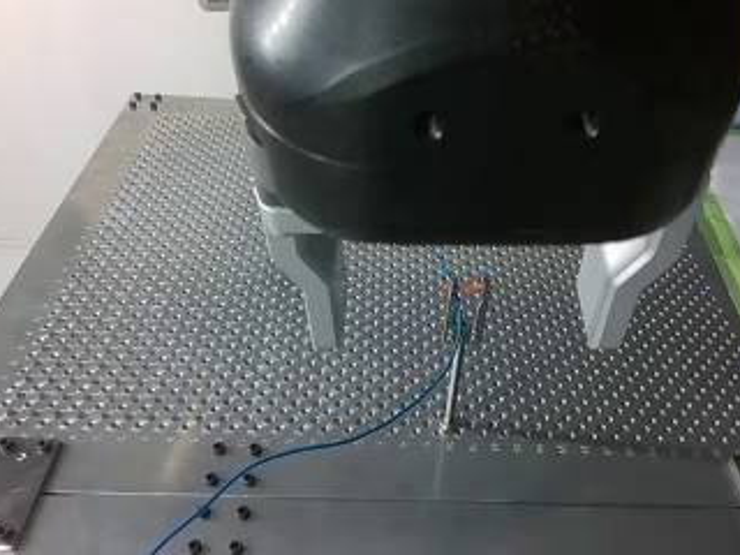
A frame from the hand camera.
The distance from the camera to point (132, 311) is 28.9 inches.
The depth of point (181, 290) is 30.0 inches.
The camera is separated from point (299, 297) by 29.8 inches.
Point (132, 311) and point (181, 290) sit about 2.1 inches from each other.
Comparing point (10, 204) and point (616, 435), the more distant object is point (10, 204).
The range from the camera to point (213, 24) is 58.5 inches.
